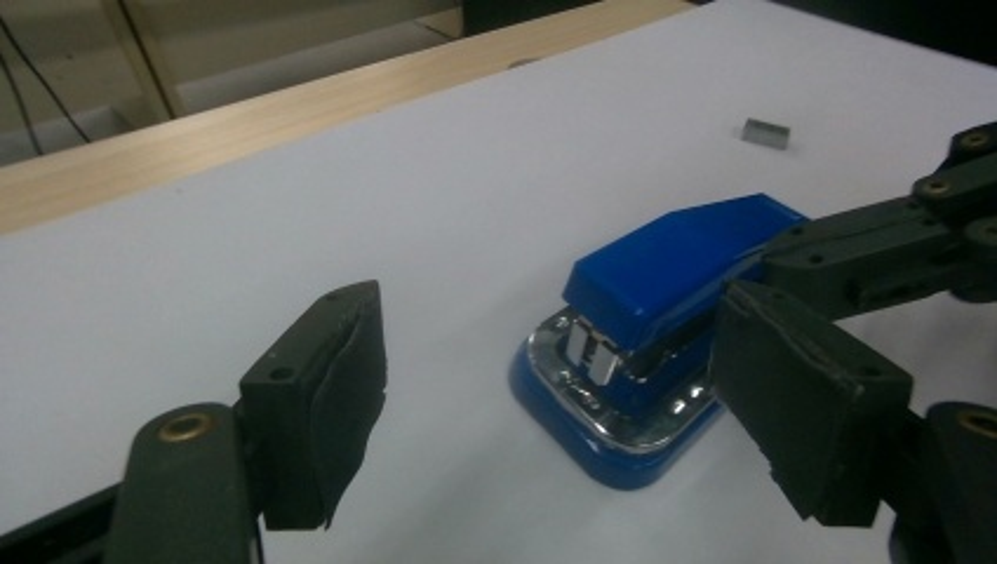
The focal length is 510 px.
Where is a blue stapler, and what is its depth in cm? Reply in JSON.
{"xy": [607, 379], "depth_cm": 13.9}
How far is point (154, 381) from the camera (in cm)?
16.5
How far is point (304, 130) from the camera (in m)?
0.315
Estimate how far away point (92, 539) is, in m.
0.060
